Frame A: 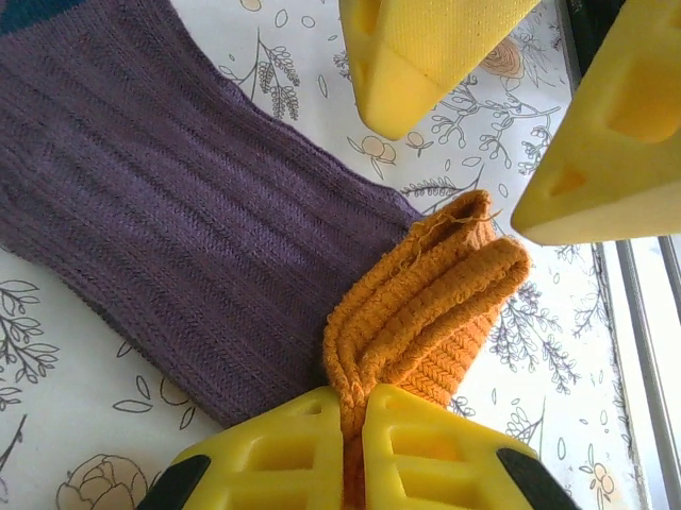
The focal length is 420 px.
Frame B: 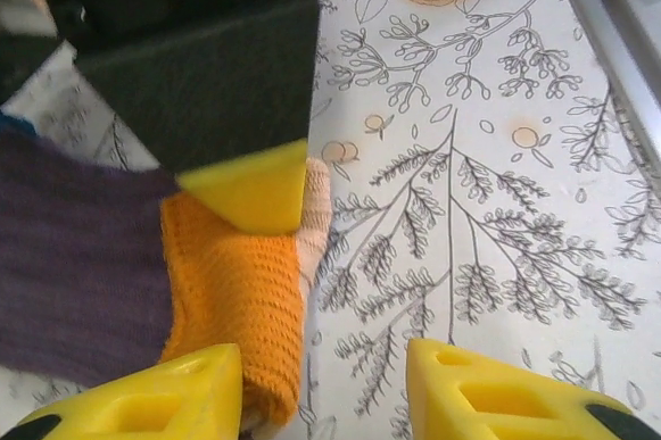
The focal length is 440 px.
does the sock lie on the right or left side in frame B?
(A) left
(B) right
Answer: A
